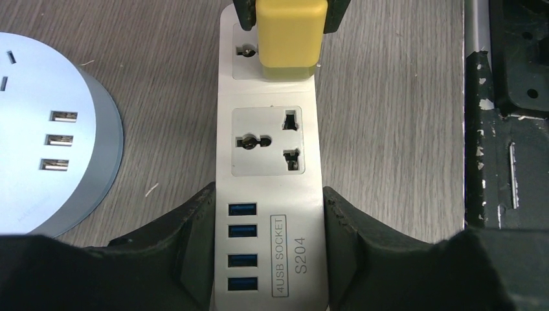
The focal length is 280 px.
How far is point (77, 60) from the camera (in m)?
0.177
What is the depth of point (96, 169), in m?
0.139
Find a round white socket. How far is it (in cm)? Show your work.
Pixel: (61, 140)
Opposite edges: (61, 55), (61, 232)
Apparent span = 232 - 55 = 177 px
True span: about 9.0 cm
Distance from the camera = focal length * true span / apparent span = 280 * 9.0 / 177 = 14.2 cm
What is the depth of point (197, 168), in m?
0.160
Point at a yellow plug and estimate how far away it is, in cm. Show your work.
Pixel: (291, 19)
Opposite edges: (258, 39), (322, 39)
Apparent span = 322 - 258 = 64 px
True span: about 2.4 cm
Distance from the camera = focal length * true span / apparent span = 280 * 2.4 / 64 = 10.5 cm
